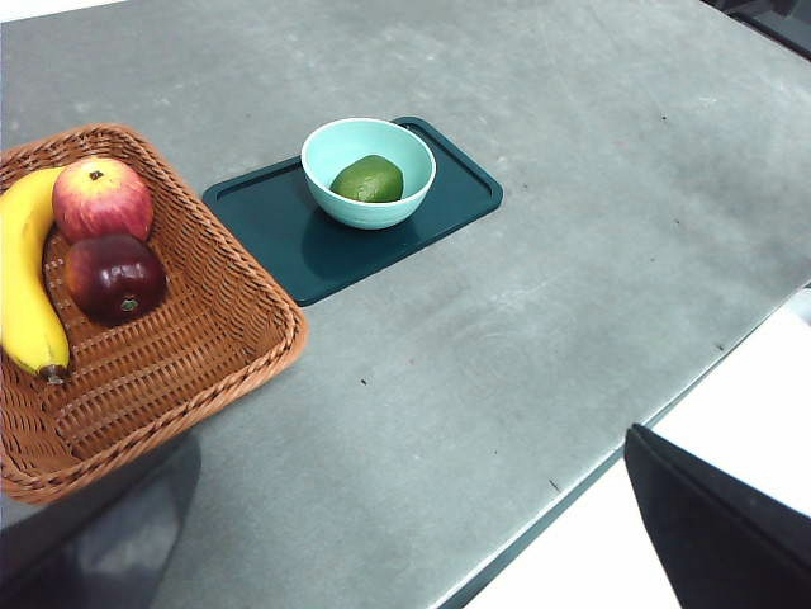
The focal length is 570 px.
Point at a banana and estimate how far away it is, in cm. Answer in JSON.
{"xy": [28, 281], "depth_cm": 40.5}
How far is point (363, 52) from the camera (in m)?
0.737
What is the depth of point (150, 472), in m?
0.102
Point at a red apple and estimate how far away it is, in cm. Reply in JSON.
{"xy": [103, 196], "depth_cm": 42.5}
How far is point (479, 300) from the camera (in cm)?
51.0
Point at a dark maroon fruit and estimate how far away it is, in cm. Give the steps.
Location: (115, 278)
Edges: (99, 237), (132, 318)
Apparent span = √((132 − 99)² + (318 − 237)²) = 87 px
True span ≈ 6.1 cm
Distance = focal length × true span / apparent span = 570 × 6.1 / 87 = 40.0 cm
